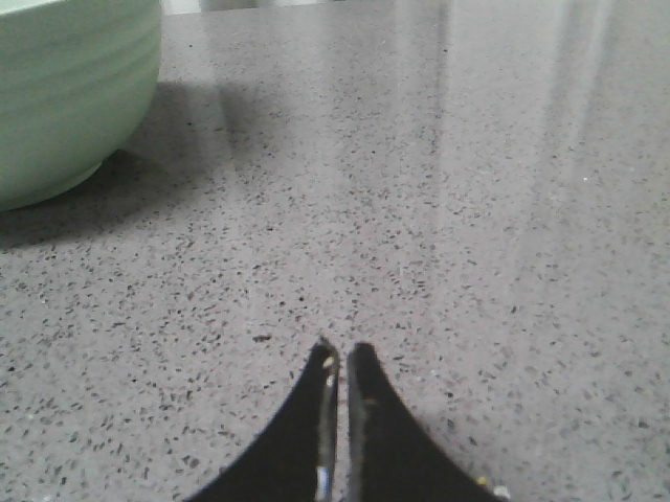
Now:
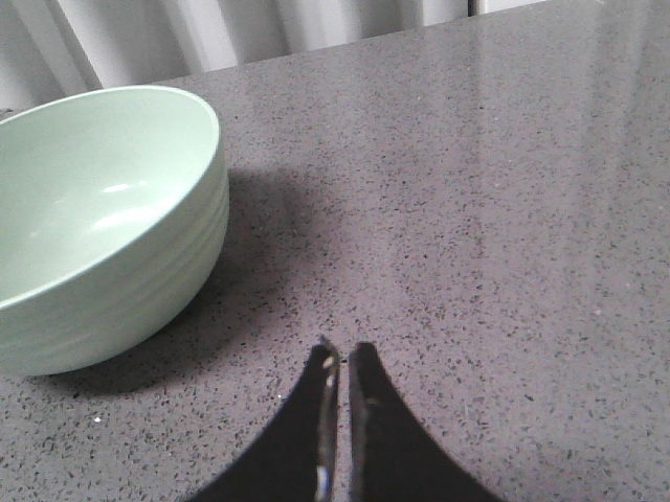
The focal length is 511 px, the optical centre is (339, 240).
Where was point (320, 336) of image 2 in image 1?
[247, 209]
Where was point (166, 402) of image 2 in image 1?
[53, 257]
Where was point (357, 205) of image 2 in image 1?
[307, 112]
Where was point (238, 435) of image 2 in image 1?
[131, 287]
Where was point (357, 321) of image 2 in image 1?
[291, 198]
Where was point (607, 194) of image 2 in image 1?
[567, 113]
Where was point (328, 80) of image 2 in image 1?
[292, 25]
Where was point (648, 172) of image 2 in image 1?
[609, 99]
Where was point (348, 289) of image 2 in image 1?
[285, 173]
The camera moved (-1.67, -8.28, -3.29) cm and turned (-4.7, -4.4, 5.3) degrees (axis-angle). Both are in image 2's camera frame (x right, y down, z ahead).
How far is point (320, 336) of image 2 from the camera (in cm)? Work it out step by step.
Same point in image 1: (247, 209)
Lens distortion: small
Without the rotation = (247, 209) rotated by (4.7, 4.4, -5.3) degrees = (282, 174)
Shift in y = 174 - 336 = -162 px
Pixels from centre = 174 - 240 = -66 px
Depth = (focal length * move down - pixels from centre * move ahead) / shift = (511 * (-8.28) - (-66) * (-3.29)) / (-162) = (-4231.08 - 217.14) / (-162) = -4448.22 / (-162) = 27.5 cm
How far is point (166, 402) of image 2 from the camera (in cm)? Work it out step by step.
Same point in image 1: (53, 257)
Lens distortion: small
Without the rotation = (53, 257) rotated by (4.7, 4.4, -5.3) degrees = (104, 239)
Shift in y = 239 - 402 = -163 px
Pixels from centre = 239 - 240 = -1 px
Depth = (focal length * move down - pixels from centre * move ahead) / shift = (511 * (-8.28) - (-1) * (-3.29)) / (-163) = (-4231.08 - 3.29) / (-163) = -4234.37 / (-163) = 26.0 cm
